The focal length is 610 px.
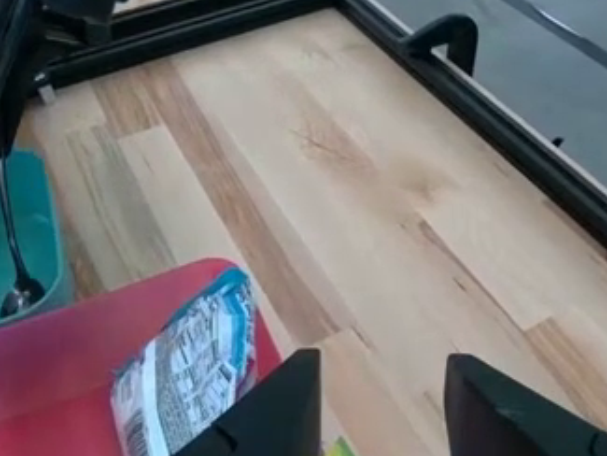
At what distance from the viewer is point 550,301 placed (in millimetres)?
392

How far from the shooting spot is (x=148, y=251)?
1.462ft

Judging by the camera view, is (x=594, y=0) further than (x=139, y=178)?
Yes

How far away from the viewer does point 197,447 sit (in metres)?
0.07

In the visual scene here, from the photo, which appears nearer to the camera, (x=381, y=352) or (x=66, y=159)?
(x=381, y=352)

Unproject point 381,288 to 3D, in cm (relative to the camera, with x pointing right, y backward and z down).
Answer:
(5.3, -40.9, 4.1)

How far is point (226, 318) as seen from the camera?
295 mm

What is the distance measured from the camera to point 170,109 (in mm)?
565

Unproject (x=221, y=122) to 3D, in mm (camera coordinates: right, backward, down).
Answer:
(-72, -548, -92)

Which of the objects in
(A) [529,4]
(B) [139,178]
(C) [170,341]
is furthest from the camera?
(A) [529,4]

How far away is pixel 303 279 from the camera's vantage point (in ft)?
1.37

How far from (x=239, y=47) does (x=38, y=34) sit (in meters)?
0.27

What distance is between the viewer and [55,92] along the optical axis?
595mm

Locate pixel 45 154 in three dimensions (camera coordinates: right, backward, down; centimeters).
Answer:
(-21.8, -53.0, -6.2)

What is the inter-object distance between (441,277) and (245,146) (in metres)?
0.21

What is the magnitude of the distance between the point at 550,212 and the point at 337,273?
168 millimetres

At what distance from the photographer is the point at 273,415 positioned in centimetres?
7.6

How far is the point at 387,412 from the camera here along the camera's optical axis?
13.63 inches

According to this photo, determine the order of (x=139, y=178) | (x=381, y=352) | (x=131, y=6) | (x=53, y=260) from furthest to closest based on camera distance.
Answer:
(x=131, y=6)
(x=139, y=178)
(x=53, y=260)
(x=381, y=352)

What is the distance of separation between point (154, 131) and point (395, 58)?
0.786 feet

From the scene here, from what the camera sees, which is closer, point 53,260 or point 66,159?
point 53,260

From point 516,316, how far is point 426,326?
0.06 m
